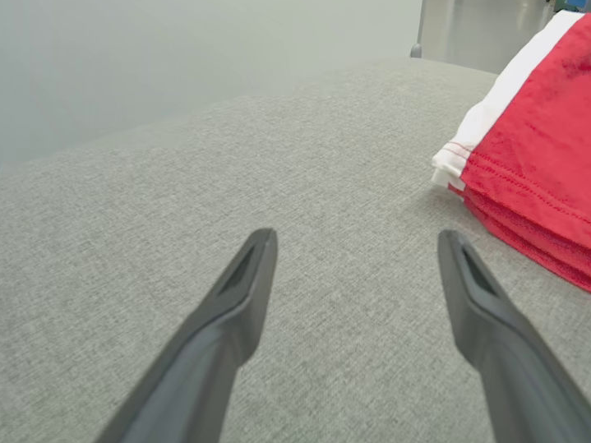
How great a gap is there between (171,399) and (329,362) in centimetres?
9.4

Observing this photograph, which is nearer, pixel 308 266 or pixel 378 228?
pixel 308 266

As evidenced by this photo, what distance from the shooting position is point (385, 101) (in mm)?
364

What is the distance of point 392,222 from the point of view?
0.213 meters

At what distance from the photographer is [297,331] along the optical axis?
0.160 m

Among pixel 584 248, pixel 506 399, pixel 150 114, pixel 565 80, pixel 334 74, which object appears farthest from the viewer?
pixel 150 114

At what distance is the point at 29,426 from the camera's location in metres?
0.136

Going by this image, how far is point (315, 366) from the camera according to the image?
148 mm

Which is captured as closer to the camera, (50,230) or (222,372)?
(222,372)

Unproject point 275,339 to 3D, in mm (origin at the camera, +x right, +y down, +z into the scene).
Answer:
(-7, 46, 158)

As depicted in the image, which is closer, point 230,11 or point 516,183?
point 516,183

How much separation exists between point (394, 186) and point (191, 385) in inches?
7.75

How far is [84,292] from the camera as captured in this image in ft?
0.597

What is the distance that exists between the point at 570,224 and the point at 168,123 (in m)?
0.305

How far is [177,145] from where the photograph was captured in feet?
0.986

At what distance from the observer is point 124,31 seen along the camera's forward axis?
22.52 inches

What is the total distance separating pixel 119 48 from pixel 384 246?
0.535 meters

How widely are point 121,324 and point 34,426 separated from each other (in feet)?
0.141

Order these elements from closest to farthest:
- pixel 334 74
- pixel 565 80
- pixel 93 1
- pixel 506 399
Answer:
pixel 506 399 < pixel 565 80 < pixel 334 74 < pixel 93 1

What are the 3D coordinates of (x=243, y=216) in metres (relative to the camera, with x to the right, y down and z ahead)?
(-0.027, -0.003, 0.221)

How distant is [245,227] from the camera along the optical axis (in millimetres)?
212

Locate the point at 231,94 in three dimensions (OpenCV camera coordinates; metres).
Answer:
(-0.111, -0.223, 0.725)
